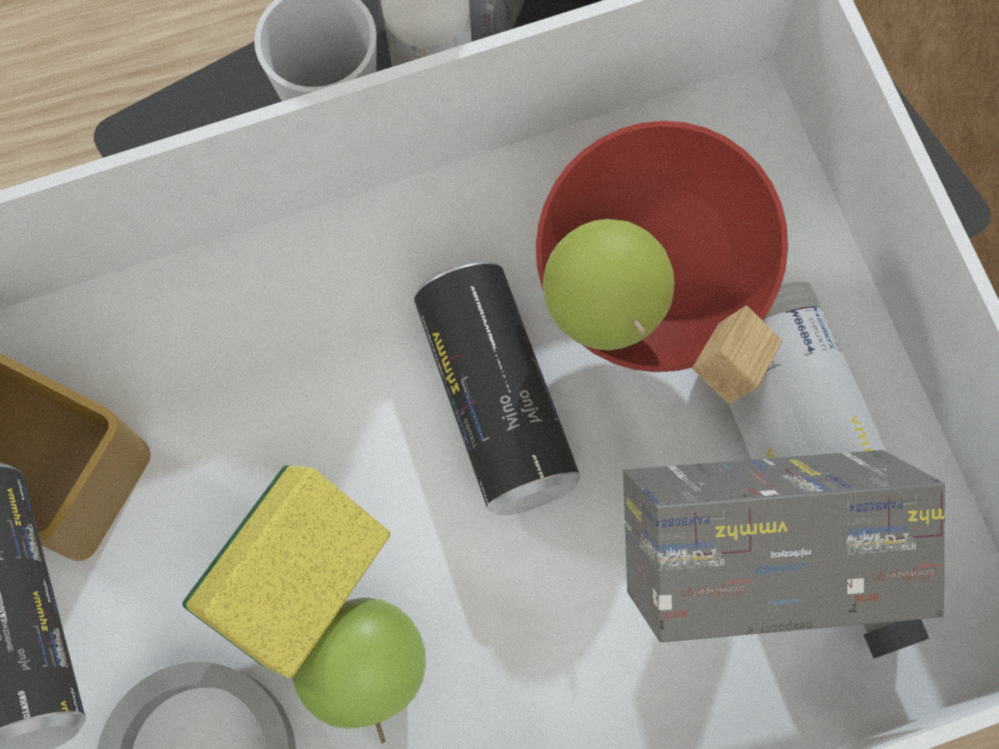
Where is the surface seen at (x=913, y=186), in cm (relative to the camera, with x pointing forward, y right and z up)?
(68.2, 21.2, 9.6)

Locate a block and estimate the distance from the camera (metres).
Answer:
(738, 354), 0.645 metres

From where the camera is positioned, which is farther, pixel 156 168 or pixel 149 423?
pixel 149 423

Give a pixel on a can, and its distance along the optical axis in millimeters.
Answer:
(495,388), 705 millimeters

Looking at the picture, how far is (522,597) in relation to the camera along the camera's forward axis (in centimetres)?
72.6

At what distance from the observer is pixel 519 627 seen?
2.366ft

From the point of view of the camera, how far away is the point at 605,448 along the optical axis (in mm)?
749

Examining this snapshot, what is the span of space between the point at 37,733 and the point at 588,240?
342 millimetres

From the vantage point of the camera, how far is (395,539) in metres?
0.74

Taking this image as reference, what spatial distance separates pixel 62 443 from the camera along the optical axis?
0.75m

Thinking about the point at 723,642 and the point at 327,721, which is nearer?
the point at 327,721

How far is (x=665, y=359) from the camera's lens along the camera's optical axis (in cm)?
69.7

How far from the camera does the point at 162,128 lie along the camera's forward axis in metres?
0.81

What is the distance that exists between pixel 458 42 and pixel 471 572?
0.29 metres

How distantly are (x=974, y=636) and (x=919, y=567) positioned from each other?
0.486 ft

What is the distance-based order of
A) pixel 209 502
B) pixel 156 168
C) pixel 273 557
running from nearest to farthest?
pixel 273 557
pixel 156 168
pixel 209 502

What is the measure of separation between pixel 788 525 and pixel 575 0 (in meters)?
0.40

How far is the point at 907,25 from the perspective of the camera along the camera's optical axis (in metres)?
1.48

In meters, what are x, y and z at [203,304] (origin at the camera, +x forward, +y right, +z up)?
(0.777, -0.172, 0.041)
